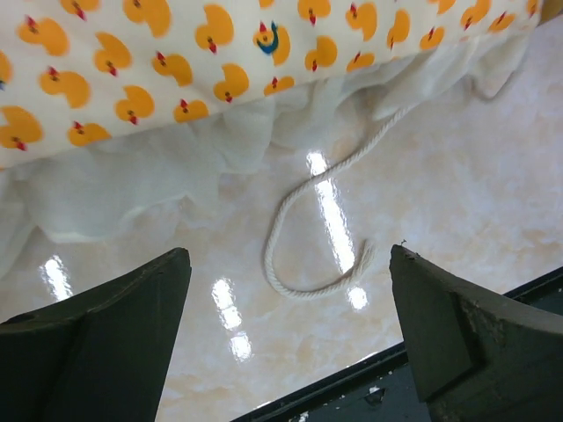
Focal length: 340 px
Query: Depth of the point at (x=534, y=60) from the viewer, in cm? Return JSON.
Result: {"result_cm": 33.0}
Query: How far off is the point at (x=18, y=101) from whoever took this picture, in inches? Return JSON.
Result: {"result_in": 4.7}
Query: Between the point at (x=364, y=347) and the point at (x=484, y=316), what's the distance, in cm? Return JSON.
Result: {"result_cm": 24.1}
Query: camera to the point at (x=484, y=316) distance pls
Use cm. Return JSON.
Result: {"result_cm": 7.6}
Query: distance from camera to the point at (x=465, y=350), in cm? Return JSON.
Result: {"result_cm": 8.3}
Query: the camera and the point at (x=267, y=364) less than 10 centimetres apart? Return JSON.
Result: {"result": false}
